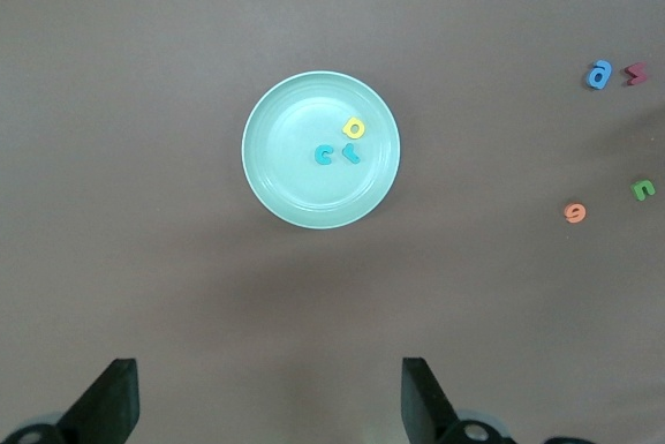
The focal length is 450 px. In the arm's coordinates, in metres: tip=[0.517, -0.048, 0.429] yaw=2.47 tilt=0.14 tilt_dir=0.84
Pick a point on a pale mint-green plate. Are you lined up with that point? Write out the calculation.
Pale mint-green plate: pixel (315, 187)
Going straight down, the gripper lands at: (294, 170)
Gap right in the picture ≈ 0.027 m
Gap up in the picture ≈ -0.022 m
Picture right, in the arm's axes = (cos(yaw), sin(yaw)) = (cos(2.47), sin(2.47)) = (-0.783, 0.622)
Picture up, in the arm's axes = (-sin(yaw), cos(yaw)) = (-0.622, -0.783)
Move = gap right × picture right + gap up × picture up = 0.027 × (-0.783, 0.622) + (-0.022) × (-0.622, -0.783) = (-0.007, 0.034) m
New position = tip + move = (0.517, -0.048) + (-0.007, 0.034) = (0.510, -0.014) m
Length of the move = √((-0.007)² + 0.034²) = 0.035 m
Lined up (within 0.02 m)? 0.035 ≥ 0.02, so no
